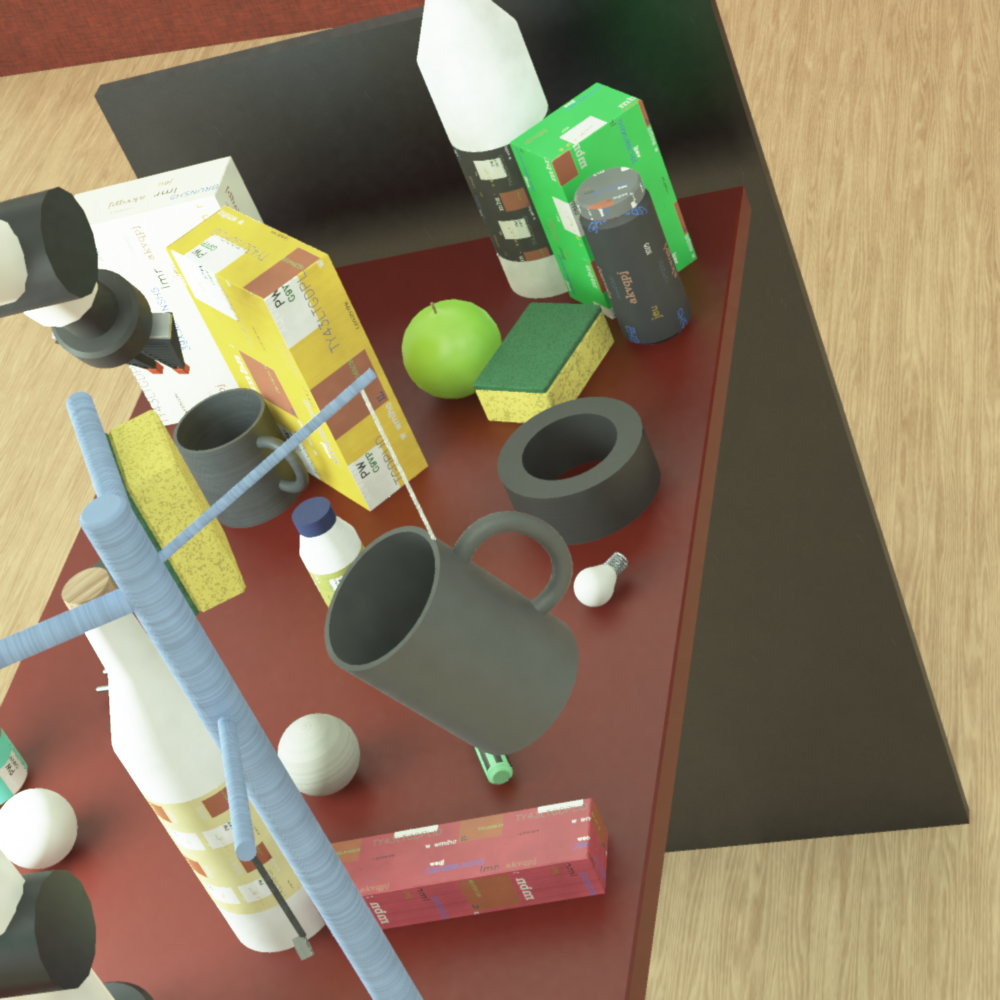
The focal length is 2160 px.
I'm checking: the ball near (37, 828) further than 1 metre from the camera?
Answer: Yep.
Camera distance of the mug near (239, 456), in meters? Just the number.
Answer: 1.74
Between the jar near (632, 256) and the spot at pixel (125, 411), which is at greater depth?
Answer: spot at pixel (125, 411)
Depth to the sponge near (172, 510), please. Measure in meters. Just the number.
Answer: 1.04
